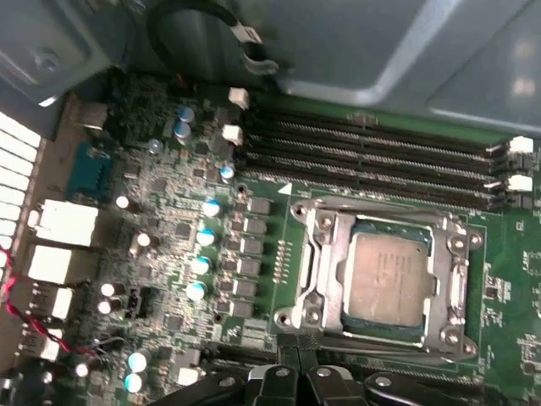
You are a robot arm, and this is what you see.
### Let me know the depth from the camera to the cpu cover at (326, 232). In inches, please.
7 inches

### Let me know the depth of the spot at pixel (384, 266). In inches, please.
6 inches

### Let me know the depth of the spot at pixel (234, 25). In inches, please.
6 inches

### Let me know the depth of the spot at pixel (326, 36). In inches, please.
6 inches

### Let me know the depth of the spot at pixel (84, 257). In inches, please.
6 inches

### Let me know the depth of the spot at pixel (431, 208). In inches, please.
7 inches

